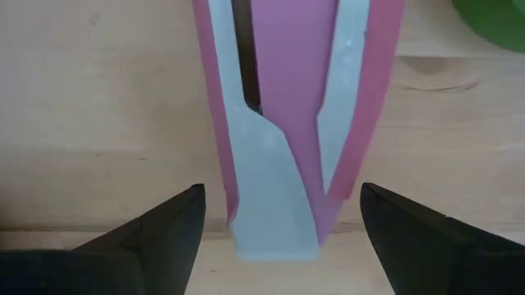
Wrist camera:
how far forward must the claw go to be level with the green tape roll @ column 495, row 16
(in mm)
18 mm
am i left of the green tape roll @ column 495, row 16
Yep
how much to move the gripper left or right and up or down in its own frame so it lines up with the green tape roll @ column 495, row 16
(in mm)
Right by 81 mm, then up by 68 mm
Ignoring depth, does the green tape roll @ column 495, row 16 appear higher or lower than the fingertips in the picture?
Higher
